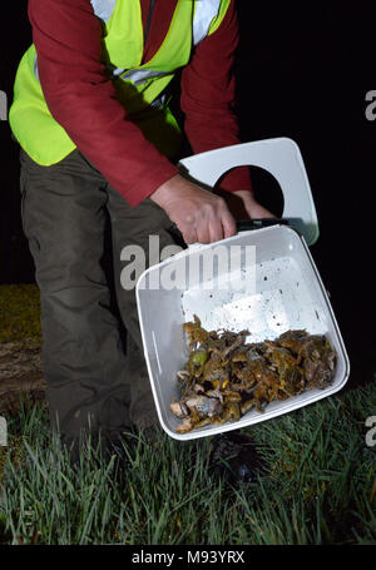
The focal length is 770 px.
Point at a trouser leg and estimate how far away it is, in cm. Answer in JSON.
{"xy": [74, 296], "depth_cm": 127.0}
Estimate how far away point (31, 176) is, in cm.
131.0
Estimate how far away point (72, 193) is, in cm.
128.0
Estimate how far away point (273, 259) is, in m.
1.26
